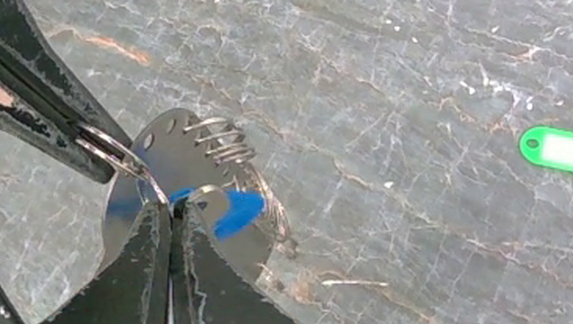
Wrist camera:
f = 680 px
Question: Depth of point 191,172 from the viewer?
Answer: ~15.7 centimeters

Question: Is the camera closer to point 72,147 than to point 403,10? Return a boolean.
Answer: true

Question: Compute the depth of point 539,307 in camera coordinates.
Answer: ~35.9 centimeters

Question: What's the as-the-crow-flies distance from point 539,307 to point 191,172?
Answer: ~25.8 centimeters

Question: Tell me how far into the scene point 209,204 sits, measured from the camera.
Answer: ~16.0 centimeters

Question: Work out how far point 111,285 is from the camera's viewpoint.
Answer: ~9.4 centimeters

Question: How far does point 518,102 lie from the point of view of this shot?
Answer: ~40.2 centimeters

